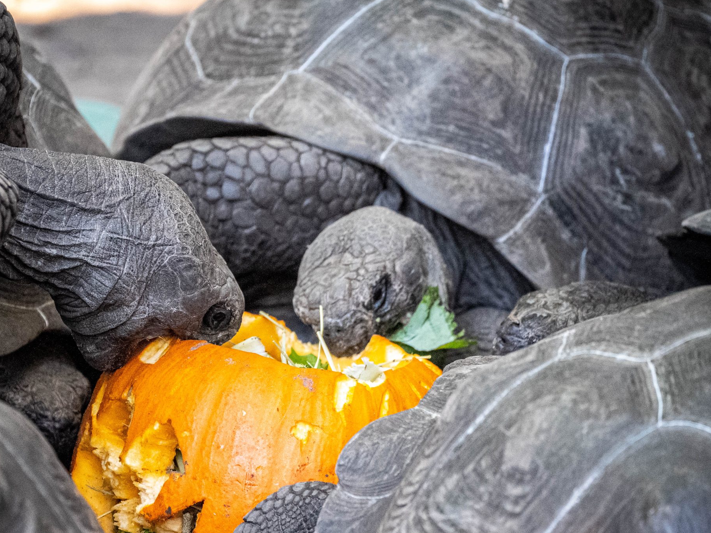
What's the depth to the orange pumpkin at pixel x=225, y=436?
100.6cm

